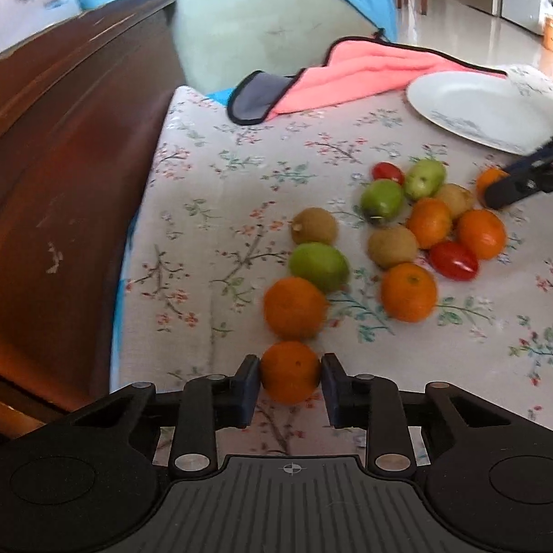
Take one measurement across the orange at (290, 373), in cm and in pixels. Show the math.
Physical span ~ 2.8 cm
Edge pixels: (290, 341), (290, 405)
Span in the image = 405 - 341 = 64 px
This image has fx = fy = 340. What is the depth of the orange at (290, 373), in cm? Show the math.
Distance from the camera = focal length * physical span / span in the image = 340 * 2.8 / 64 = 14.9 cm
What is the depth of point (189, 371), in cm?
17.7
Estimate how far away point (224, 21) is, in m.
0.36
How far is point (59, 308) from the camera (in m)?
0.14
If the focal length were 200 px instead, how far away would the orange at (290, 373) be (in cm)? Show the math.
Distance from the camera = focal length * physical span / span in the image = 200 * 2.8 / 64 = 8.8 cm
